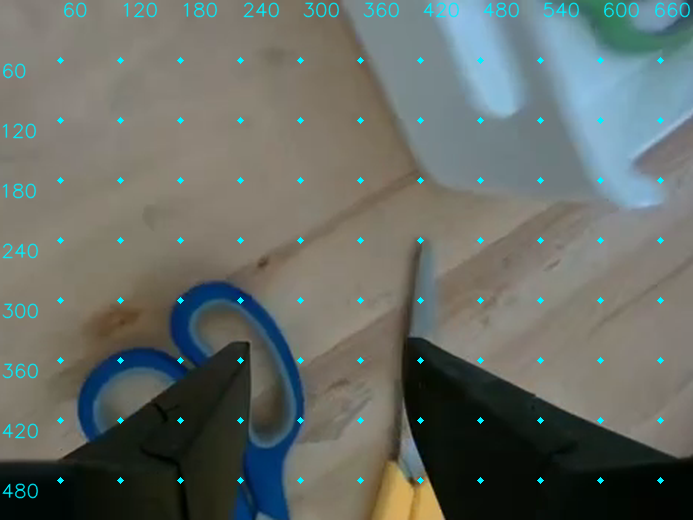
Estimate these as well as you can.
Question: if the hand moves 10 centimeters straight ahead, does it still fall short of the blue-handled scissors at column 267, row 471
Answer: Nope

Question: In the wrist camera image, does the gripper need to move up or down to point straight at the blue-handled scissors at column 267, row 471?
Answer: I'd say down.

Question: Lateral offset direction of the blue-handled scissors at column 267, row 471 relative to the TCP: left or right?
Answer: Confirmed: left.

